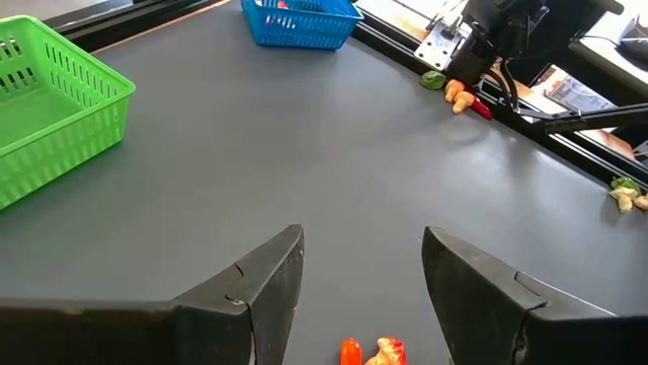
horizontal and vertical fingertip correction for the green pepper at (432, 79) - 14.5 centimetres right, then 3.8 centimetres up.
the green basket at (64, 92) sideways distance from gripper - 23.6 centimetres left.
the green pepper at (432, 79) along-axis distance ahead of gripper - 41.4 centimetres.
